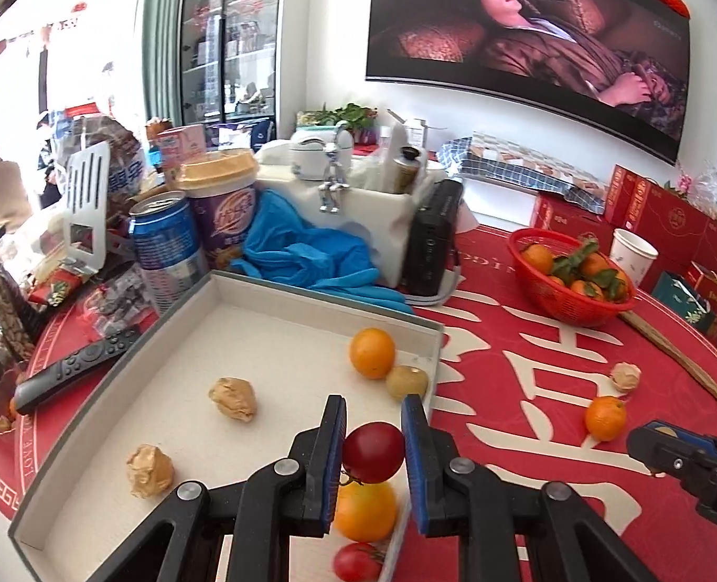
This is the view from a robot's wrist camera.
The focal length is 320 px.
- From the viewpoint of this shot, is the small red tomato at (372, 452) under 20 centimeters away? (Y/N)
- Y
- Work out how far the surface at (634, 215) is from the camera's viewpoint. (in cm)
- 98.9 centimeters
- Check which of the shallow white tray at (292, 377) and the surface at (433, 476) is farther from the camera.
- The shallow white tray at (292, 377)
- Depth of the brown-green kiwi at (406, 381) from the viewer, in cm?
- 19.9 centimeters
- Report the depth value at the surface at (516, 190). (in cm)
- 137.4 centimeters
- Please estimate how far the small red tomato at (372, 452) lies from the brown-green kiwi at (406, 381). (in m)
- 0.104 meters
